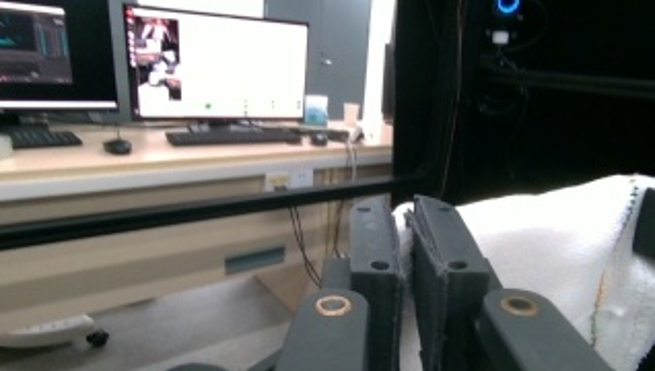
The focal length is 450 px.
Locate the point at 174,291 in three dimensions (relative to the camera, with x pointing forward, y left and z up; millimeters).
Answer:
(1365, 462, -322)

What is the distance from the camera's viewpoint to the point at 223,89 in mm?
1605

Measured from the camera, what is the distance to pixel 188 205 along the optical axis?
38.10 inches

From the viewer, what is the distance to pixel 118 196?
3.839 ft

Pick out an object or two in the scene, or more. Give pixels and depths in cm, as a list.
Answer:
- towel (555, 250): 14.8 cm

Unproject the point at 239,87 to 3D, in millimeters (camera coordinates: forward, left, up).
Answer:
(1633, 308, 346)

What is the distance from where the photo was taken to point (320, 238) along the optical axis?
5.232 ft

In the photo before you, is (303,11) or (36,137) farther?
(303,11)

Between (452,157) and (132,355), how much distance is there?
1.266 m

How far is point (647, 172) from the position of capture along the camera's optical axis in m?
1.004

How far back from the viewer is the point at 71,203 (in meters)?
1.115

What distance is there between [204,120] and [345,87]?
12.108ft

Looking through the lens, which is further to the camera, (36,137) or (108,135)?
(108,135)

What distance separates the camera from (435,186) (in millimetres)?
1338

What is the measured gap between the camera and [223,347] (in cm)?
161.4

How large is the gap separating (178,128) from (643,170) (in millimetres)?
1396

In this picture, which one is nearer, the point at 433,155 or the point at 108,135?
the point at 433,155

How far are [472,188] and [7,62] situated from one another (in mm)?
1414
